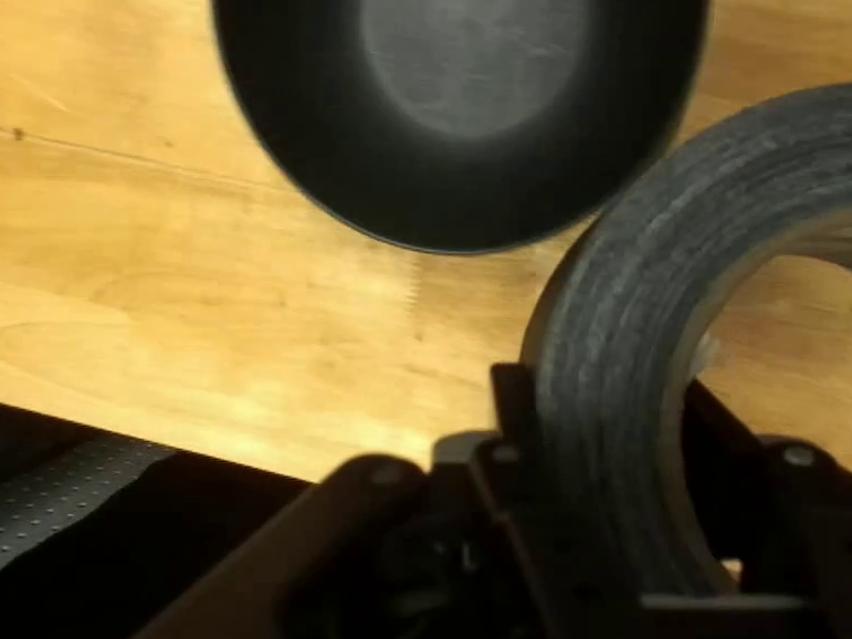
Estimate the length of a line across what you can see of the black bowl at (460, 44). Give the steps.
Physical size ≈ 16.0 cm
Opposite edges: (230, 81), (690, 81)
Size in the image = 690 − 230 = 460 px
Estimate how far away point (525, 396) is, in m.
0.150
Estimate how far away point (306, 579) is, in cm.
9.7
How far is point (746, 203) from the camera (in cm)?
14.0
